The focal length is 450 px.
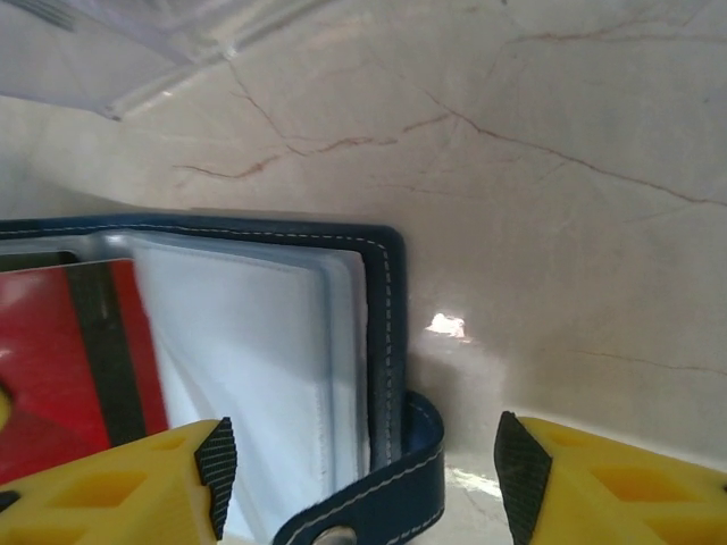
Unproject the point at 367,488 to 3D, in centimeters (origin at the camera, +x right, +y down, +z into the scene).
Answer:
(0.2, 4.3, 8.9)

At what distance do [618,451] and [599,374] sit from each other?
0.076ft

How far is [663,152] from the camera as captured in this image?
0.248 ft

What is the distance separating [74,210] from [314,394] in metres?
0.089

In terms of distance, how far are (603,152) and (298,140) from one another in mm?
60

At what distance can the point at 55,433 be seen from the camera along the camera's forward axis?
11.8 centimetres

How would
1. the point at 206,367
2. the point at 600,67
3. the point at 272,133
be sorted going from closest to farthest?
the point at 600,67 → the point at 272,133 → the point at 206,367

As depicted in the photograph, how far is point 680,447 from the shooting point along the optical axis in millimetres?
93

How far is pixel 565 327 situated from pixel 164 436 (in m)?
0.082

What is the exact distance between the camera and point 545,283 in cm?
9.0

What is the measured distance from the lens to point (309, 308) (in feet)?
0.322

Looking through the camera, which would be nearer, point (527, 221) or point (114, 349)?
point (527, 221)

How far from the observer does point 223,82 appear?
0.099 m

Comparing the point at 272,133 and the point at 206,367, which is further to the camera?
the point at 206,367

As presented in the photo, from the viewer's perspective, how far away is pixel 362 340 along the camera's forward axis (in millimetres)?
100

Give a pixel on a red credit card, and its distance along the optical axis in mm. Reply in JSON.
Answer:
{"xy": [63, 363], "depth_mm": 116}

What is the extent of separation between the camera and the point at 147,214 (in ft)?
0.392

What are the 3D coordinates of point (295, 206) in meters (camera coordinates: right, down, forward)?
(-0.014, -0.016, 0.103)
